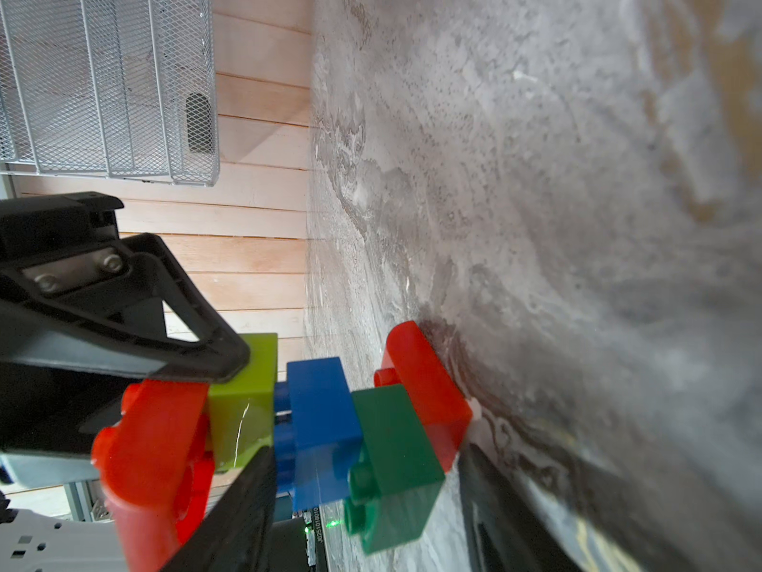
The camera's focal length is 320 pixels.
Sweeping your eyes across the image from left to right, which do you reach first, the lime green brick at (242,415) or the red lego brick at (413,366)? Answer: the lime green brick
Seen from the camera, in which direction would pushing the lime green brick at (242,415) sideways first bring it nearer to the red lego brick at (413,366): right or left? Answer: right
